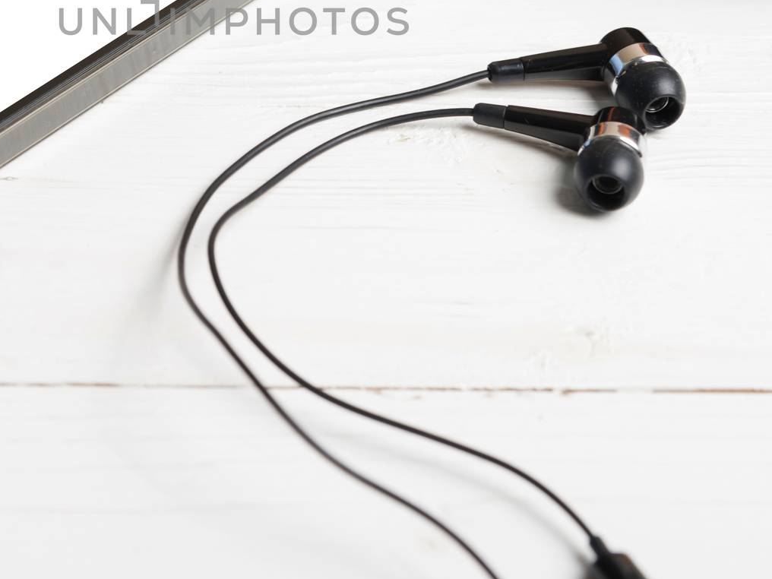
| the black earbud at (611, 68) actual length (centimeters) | 3.6 |
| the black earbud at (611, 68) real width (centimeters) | 1.3 |
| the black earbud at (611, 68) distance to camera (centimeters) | 39.8 |
